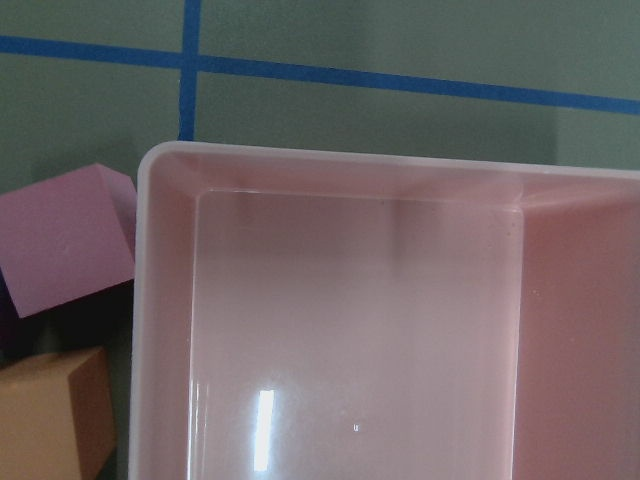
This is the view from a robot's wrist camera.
The estimated depth of the spot at (202, 248) from the camera is 11.5 in.
Comparing the spot at (28, 35) and the spot at (381, 175), the smaller distance from the camera belongs to the spot at (381, 175).
Along the camera's viewing axis, the spot at (597, 419) is 10.2 in out.
A straight line from the spot at (202, 248) to the spot at (28, 35) would be 6.4 in long.
The distance separating the spot at (623, 69) and the spot at (515, 55) is roughly 3.3 in.
From the viewpoint of this photo, the spot at (602, 41) is 12.9 in away.
In this image, the depth of the spot at (515, 55) is roughly 12.6 in.
